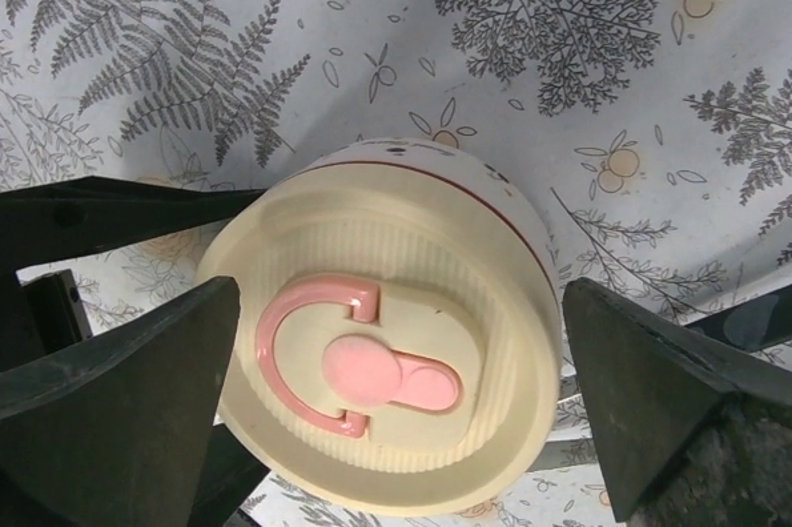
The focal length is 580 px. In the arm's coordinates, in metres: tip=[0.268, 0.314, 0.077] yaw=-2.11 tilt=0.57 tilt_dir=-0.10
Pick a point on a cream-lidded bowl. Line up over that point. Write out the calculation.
Cream-lidded bowl: at (392, 389)
Spot straight below the gripper: (408, 273)
Offset right in the picture ≈ -0.005 m
Offset up in the picture ≈ -0.037 m
Picture right, in the arm's axes = (cos(yaw), sin(yaw)) = (cos(-2.11), sin(-2.11)) = (-0.513, -0.858)
Picture up, in the arm's axes = (-sin(yaw), cos(yaw)) = (0.858, -0.513)
Move = offset right × picture right + offset up × picture up = -0.005 × (-0.513, -0.858) + (-0.037) × (0.858, -0.513) = (-0.029, 0.023) m
New position = tip + move = (0.268, 0.314) + (-0.029, 0.023) = (0.239, 0.337) m
Length of the move = √((-0.029)² + 0.023²) = 0.037 m
Lined up before moving (within 0.02 m)? 0.037 ≥ 0.02, so no
